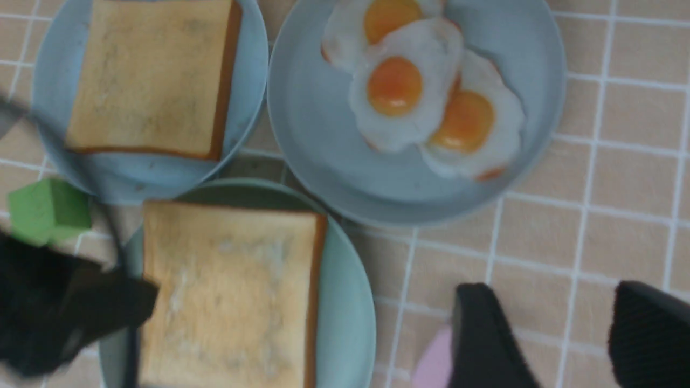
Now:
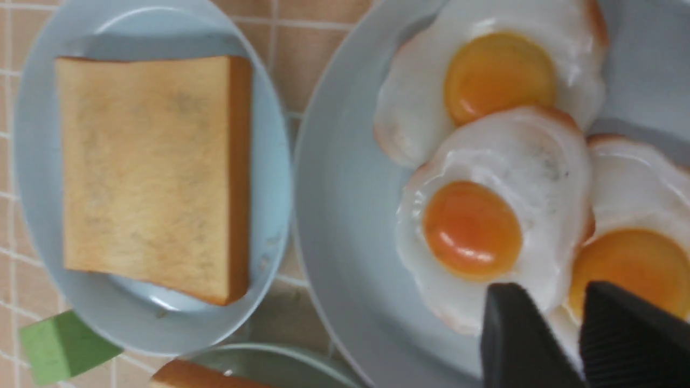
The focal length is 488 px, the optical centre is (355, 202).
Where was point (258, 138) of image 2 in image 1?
[241, 56]
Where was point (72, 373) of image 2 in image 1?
[56, 222]
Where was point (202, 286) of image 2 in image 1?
[189, 147]
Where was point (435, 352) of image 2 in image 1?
[352, 181]
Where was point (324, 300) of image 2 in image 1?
[283, 143]
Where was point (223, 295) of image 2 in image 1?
[206, 151]
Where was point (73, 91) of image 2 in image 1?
[103, 20]
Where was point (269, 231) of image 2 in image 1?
[242, 116]
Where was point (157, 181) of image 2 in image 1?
[164, 77]
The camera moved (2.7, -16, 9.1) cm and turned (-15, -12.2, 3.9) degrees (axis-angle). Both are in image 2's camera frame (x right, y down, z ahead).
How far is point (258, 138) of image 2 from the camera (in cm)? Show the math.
Same point in image 1: (241, 56)
Lens distortion: small
Corrected for the turn = (241, 56) rotated by (15, 12.2, -3.9) degrees = (325, -86)
Shift in y = -86 - 138 = -224 px
Pixels from centre = -86 - 202 = -288 px
Depth = (focal length * move down - pixels from centre * move ahead) / shift = (488 * (-16) - (-288) * 9.1) / (-224) = (-7808 - (-2620.8)) / (-224) = -5187.2 / (-224) = 23.2 cm
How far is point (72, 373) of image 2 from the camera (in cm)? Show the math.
Same point in image 1: (56, 222)
Lens distortion: small
Corrected for the turn = (56, 222) rotated by (15, 12.2, -3.9) degrees = (178, 112)
Shift in y = 112 - 373 = -261 px
Pixels from centre = 112 - 202 = -90 px
Depth = (focal length * move down - pixels from centre * move ahead) / shift = (488 * (-16) - (-90) * 9.1) / (-261) = (-7808 - (-819)) / (-261) = -6989 / (-261) = 26.8 cm
